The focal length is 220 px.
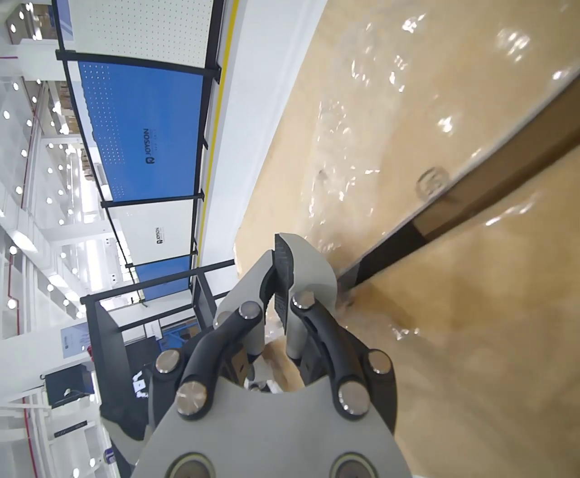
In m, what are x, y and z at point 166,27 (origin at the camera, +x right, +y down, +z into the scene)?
(-0.855, -1.589, 1.459)

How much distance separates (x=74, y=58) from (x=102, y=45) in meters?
0.204

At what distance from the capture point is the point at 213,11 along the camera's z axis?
4.895 ft

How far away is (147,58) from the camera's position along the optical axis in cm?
154.9

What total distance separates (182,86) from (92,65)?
0.621 metres

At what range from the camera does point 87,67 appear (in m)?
1.376

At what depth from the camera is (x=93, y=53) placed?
136.1 cm

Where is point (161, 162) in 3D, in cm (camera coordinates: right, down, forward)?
(-121.3, -80.0, 213.4)

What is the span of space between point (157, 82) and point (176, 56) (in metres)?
0.257

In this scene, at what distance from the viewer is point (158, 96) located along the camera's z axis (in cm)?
173.5

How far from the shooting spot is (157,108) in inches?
70.38

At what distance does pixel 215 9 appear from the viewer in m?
1.489

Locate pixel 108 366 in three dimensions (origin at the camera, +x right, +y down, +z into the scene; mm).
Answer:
(-483, 339, 590)

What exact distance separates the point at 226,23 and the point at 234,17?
0.101 metres

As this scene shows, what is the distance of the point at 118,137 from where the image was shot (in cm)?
180.3

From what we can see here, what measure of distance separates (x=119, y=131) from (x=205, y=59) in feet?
3.090

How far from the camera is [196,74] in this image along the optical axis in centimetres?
176.5
